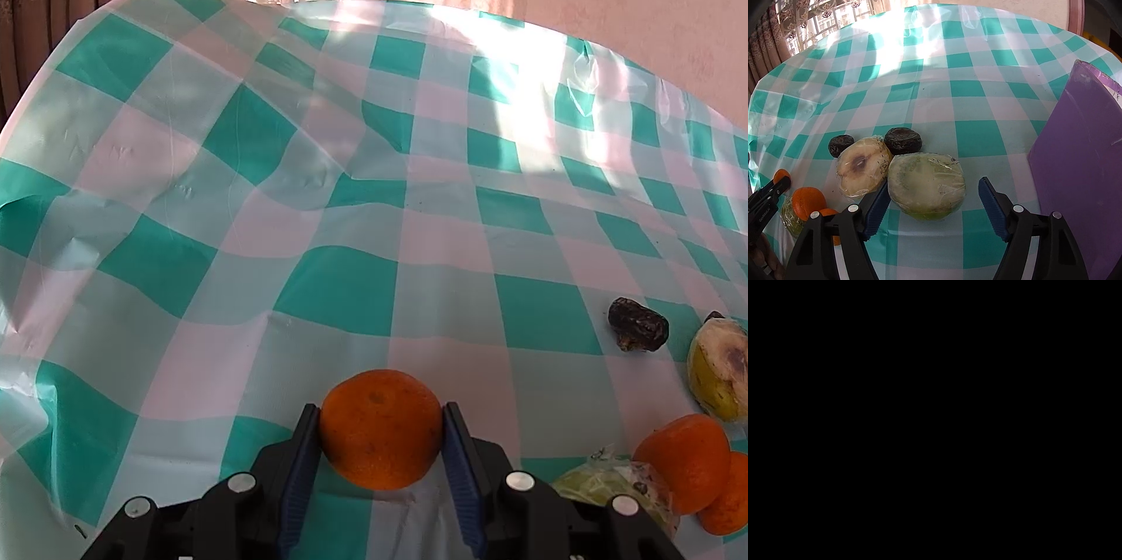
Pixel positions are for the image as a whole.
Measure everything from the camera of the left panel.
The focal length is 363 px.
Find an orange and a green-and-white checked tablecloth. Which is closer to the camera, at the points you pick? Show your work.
Orange: at (381, 427), depth ≈ 10.2 cm
Green-and-white checked tablecloth: at (326, 233), depth ≈ 21.8 cm
Depths: 10.2 < 21.8
Closer to the camera: orange
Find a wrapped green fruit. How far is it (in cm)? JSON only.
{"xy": [612, 483], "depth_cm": 9.1}
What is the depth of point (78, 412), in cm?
10.6
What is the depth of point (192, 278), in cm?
18.3
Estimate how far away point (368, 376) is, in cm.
11.5
